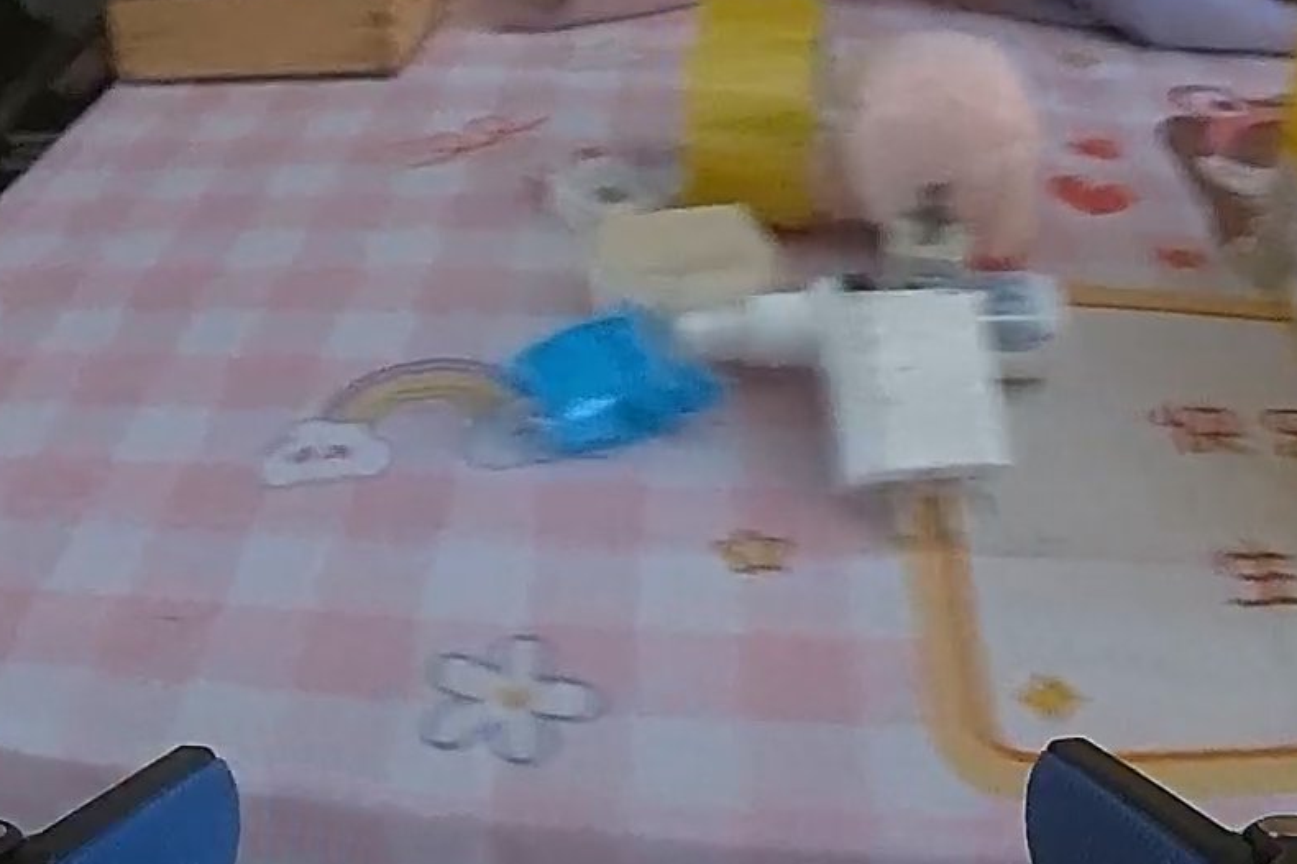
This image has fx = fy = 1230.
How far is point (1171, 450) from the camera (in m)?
0.35
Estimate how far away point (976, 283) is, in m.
0.36
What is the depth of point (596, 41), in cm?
57.2
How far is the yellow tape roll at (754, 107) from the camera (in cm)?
40.7
